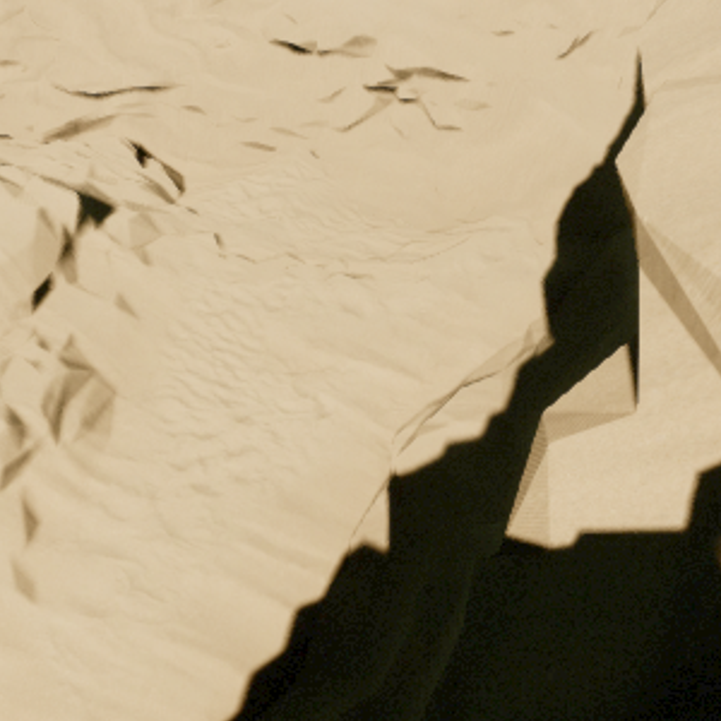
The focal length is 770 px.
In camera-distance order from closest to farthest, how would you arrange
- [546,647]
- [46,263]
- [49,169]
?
1. [546,647]
2. [46,263]
3. [49,169]

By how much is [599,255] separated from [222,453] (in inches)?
289

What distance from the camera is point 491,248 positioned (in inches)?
573

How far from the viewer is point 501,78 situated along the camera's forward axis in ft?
47.3

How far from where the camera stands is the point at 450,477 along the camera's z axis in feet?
34.9

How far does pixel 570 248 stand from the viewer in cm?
1455

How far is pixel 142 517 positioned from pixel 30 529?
1415mm

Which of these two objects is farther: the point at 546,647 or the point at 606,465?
the point at 606,465

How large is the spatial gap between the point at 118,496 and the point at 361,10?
31.8 ft

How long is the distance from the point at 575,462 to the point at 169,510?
28.5 feet

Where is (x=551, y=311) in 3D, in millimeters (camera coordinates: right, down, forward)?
(3595, -1001, 14211)

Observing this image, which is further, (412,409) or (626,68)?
(626,68)

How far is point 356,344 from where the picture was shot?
13497 mm

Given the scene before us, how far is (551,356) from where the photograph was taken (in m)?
11.0

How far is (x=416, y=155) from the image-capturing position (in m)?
16.1

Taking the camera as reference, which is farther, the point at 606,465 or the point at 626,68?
the point at 626,68

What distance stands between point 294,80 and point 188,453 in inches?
329

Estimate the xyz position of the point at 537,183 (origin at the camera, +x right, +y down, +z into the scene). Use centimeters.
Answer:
(364, -367, 1516)

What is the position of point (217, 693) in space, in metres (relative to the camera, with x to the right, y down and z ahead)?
(-1.79, 4.14, 10.90)

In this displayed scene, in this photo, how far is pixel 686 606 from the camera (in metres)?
3.14

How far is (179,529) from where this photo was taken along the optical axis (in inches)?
451

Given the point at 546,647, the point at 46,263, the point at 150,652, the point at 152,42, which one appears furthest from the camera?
the point at 152,42

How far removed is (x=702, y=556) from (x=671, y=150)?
7.37 feet
